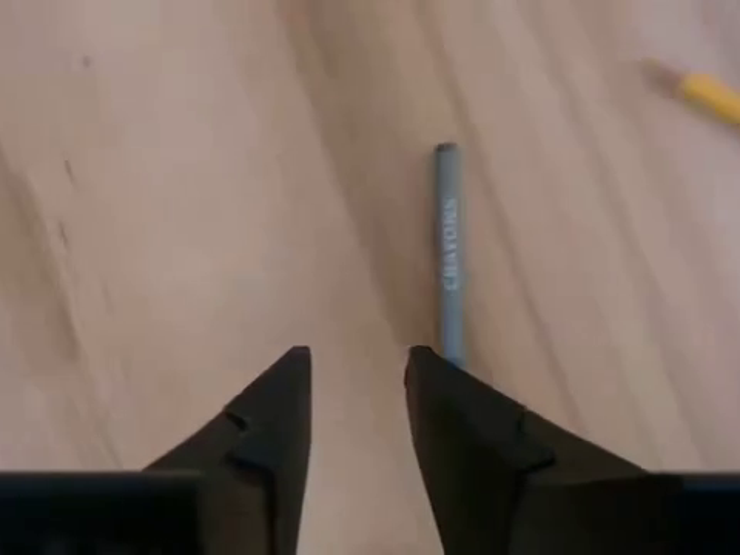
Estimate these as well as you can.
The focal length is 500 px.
Question: Before approaching the grey crayon near <447, 253>, how far must I move horizontally and vertically to be lined up?
Answer: right: 37 mm, then up: 1 mm

Question: How much further along its pointing direction must the tool tip go to reach the level of the grey crayon near <447, 253>?
Answer: ~79 mm

